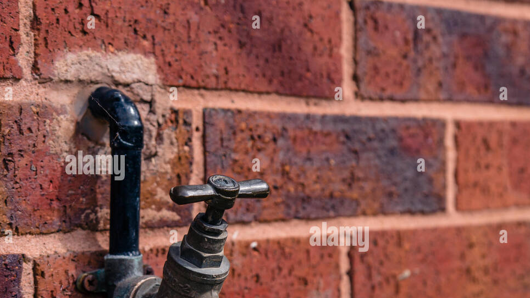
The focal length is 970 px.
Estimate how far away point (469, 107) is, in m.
0.644
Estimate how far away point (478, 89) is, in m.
0.647
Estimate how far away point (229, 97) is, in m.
0.546
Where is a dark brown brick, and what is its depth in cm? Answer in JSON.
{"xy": [329, 163], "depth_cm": 58.3}
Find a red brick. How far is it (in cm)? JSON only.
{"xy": [248, 282], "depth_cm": 55.9}
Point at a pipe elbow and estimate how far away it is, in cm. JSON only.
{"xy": [118, 117], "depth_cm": 48.4}
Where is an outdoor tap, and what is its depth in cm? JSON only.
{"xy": [181, 263], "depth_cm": 45.6}
